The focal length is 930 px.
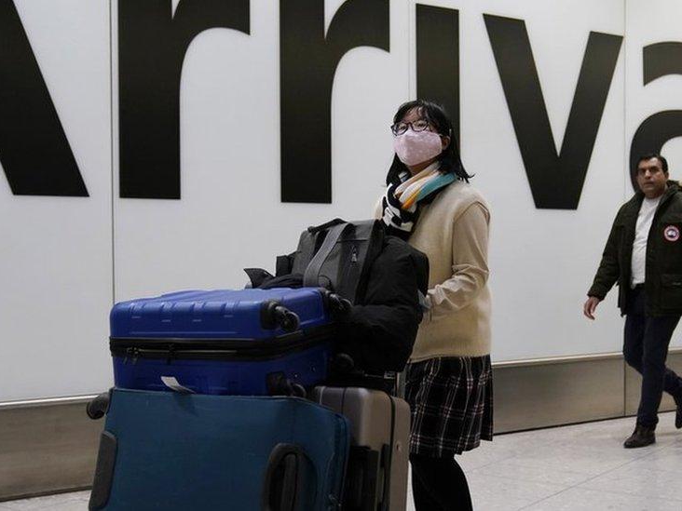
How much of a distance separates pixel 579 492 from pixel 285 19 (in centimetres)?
274

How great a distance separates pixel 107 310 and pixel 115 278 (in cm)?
15

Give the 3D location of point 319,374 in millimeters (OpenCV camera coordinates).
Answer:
(-47, 257, 2001)

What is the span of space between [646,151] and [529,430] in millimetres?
2160

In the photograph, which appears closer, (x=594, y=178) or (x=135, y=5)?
(x=135, y=5)

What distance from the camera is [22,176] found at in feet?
13.5

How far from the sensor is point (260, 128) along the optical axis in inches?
186

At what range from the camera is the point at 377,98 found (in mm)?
5168

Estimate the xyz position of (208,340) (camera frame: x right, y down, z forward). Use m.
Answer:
(-0.27, 0.17, 1.87)

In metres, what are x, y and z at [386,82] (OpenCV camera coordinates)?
(0.25, -0.97, 5.20)

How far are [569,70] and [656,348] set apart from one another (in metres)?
1.98

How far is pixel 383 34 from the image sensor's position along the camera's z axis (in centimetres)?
519

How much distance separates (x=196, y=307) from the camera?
1901 mm

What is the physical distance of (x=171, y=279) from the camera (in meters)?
4.46

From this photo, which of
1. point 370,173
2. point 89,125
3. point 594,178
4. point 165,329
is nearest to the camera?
point 165,329

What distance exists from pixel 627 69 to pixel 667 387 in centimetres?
224

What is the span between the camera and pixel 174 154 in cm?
447

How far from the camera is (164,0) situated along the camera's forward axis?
175 inches

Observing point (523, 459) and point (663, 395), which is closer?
point (523, 459)

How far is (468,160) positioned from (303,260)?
336 centimetres

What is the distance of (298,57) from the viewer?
486cm

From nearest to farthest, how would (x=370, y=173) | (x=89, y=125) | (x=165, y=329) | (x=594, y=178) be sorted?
(x=165, y=329)
(x=89, y=125)
(x=370, y=173)
(x=594, y=178)

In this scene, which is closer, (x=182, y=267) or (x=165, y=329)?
(x=165, y=329)
